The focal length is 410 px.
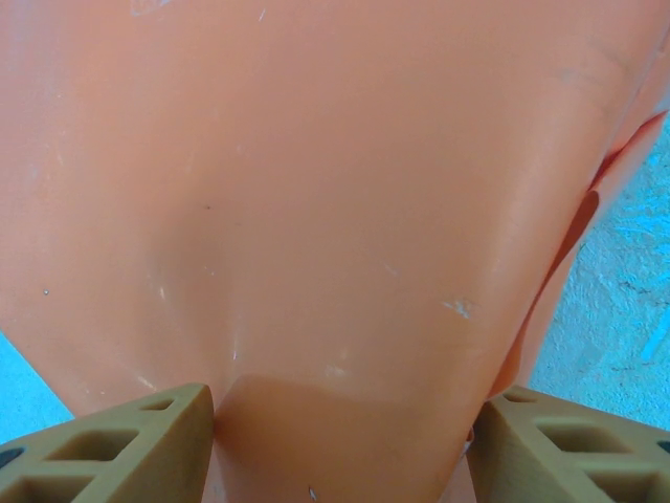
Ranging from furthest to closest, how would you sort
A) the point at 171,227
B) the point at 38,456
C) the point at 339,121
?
1. the point at 171,227
2. the point at 339,121
3. the point at 38,456

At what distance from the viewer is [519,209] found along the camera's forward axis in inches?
2.65

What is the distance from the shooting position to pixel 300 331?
8.3 cm

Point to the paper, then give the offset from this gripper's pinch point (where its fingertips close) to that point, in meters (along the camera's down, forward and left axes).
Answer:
(335, 210), offset (-0.042, -0.011, 0.000)

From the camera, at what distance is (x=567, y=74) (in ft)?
0.217

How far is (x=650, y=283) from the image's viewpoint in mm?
115

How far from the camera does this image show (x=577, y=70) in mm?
66

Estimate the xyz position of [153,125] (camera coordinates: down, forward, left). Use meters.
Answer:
(-0.034, 0.112, 0.049)

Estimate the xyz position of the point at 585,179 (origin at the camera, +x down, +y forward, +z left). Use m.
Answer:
(-0.011, 0.067, -0.042)

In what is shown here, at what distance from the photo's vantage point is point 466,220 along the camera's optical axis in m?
0.071

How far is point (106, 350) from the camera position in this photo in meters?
0.114

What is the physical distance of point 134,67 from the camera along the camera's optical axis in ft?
0.384

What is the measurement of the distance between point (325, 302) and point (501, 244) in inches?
1.35

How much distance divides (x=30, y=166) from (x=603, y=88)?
0.535 feet

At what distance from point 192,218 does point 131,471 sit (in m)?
0.059

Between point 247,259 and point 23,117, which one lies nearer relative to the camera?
point 247,259

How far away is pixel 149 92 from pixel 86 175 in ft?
0.112

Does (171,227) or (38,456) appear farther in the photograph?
(171,227)
